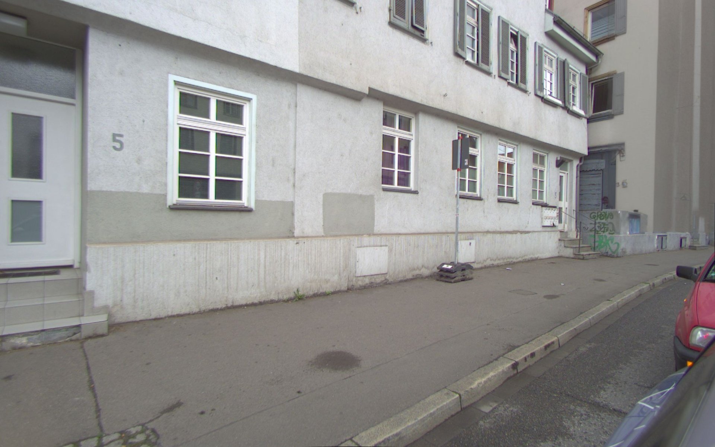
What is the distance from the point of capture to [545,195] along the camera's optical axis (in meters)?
12.1

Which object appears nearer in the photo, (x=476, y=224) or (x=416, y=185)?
(x=416, y=185)

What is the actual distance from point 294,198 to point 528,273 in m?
6.00

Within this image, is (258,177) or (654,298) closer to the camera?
(258,177)

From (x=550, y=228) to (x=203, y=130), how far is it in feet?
36.6

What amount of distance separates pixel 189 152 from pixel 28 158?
2524 millimetres

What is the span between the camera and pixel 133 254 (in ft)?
14.6

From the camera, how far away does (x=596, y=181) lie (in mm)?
14029

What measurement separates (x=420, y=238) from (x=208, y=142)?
4623mm

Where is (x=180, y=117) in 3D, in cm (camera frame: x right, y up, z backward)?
(-232, 131, -498)

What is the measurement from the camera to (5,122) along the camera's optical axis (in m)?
4.54

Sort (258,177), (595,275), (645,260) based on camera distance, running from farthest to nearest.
(645,260)
(595,275)
(258,177)

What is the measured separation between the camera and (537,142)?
11.5 metres

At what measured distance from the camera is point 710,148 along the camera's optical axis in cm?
1696

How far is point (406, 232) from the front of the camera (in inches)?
303

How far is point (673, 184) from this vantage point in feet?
49.2

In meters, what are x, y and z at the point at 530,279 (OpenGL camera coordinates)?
(3.85, -1.25, -8.00)

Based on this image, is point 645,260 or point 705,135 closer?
point 645,260

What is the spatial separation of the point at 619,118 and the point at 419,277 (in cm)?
1088

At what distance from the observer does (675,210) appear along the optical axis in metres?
15.2

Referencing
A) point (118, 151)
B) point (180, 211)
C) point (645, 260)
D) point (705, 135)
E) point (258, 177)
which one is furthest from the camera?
point (705, 135)

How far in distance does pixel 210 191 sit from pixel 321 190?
186 cm

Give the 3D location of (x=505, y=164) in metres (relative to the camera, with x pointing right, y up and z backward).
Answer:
(4.39, 1.50, -10.62)
